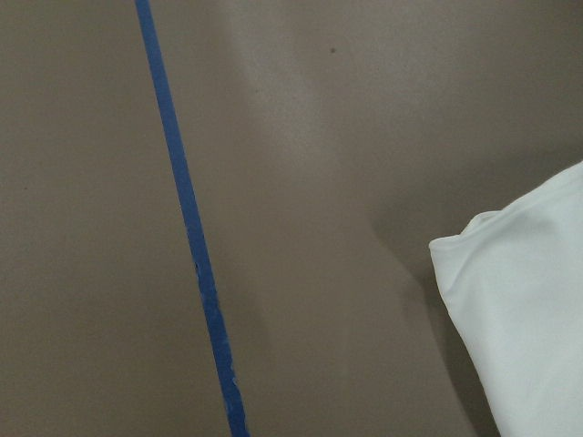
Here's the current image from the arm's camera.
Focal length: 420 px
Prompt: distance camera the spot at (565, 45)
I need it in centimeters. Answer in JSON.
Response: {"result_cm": 29.6}

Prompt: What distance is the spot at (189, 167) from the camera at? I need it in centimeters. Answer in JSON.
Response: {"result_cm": 28.0}

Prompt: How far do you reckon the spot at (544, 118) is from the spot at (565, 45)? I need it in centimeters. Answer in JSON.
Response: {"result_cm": 6.0}

